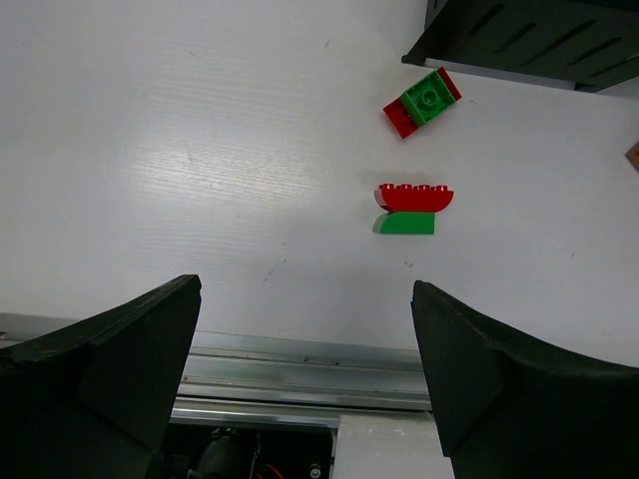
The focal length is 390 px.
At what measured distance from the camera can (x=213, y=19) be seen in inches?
13.31

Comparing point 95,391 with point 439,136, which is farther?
point 439,136

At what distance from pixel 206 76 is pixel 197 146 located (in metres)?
0.061

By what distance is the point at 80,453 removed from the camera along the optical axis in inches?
3.09

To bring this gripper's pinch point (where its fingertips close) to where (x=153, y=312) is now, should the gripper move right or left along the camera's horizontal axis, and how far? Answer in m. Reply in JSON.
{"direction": "left", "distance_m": 0.041}

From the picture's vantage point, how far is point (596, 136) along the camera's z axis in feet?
1.215

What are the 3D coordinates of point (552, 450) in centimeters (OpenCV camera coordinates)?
(3.7, 3.3, 6.2)

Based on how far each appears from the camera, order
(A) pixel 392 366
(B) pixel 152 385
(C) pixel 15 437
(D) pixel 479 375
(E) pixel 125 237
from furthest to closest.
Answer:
1. (A) pixel 392 366
2. (E) pixel 125 237
3. (B) pixel 152 385
4. (D) pixel 479 375
5. (C) pixel 15 437

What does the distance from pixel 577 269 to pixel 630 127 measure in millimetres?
145

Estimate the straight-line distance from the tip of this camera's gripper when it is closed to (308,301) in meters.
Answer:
0.220

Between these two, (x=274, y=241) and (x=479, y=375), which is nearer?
(x=479, y=375)

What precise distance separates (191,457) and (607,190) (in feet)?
1.526

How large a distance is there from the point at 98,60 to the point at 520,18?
0.333 m

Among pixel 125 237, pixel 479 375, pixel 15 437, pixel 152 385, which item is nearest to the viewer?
pixel 15 437

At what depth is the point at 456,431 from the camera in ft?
0.326

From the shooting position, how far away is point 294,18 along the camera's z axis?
13.48 inches

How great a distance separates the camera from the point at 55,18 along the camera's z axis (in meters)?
0.330

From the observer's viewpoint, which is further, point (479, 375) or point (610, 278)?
point (610, 278)

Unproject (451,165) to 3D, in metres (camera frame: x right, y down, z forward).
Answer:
(0.123, -0.073, 0.363)

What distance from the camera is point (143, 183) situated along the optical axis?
346 millimetres

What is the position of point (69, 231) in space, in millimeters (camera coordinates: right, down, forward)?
(-222, -11, 346)

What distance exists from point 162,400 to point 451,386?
0.275 ft

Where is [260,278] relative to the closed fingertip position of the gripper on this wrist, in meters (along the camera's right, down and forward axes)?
(-0.048, 0.016, 0.211)

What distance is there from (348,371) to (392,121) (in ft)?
0.778

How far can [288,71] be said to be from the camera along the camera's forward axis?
346 millimetres

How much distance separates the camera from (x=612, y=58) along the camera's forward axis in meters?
0.294

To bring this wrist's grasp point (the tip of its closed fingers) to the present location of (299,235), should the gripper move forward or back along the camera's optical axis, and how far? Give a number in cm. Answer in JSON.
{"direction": "forward", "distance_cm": 21.0}
